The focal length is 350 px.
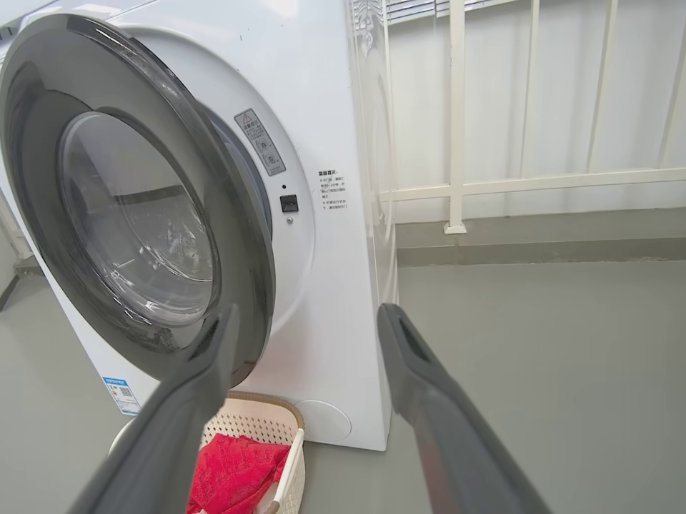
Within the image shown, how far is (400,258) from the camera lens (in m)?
1.359

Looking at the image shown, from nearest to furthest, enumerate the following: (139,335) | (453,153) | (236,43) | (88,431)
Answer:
1. (236,43)
2. (139,335)
3. (88,431)
4. (453,153)

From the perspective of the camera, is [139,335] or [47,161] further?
[139,335]

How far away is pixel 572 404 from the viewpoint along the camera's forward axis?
0.714 metres

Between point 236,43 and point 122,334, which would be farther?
point 122,334

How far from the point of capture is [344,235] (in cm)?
46.0

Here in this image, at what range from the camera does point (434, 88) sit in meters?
1.335

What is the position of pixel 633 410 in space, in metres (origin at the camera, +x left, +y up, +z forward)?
(-0.545, -0.289, 0.689)

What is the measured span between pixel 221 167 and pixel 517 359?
2.657 feet

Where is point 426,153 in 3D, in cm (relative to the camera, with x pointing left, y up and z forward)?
(-31.1, 39.1, 141.9)

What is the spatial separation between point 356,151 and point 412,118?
3.490 ft

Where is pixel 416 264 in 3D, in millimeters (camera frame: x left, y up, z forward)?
(-272, -33, 1371)

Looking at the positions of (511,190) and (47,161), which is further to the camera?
(511,190)

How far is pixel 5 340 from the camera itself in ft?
3.973

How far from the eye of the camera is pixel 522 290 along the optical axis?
3.703ft

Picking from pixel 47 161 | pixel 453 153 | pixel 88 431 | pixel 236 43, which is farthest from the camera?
pixel 453 153

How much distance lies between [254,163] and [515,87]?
3.829 feet

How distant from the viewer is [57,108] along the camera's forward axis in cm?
42.6

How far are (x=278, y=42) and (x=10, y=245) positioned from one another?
227.9 cm

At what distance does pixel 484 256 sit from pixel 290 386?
945mm

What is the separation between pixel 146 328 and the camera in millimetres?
547

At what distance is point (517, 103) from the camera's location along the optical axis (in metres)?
1.308

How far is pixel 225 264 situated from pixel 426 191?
1.165 m
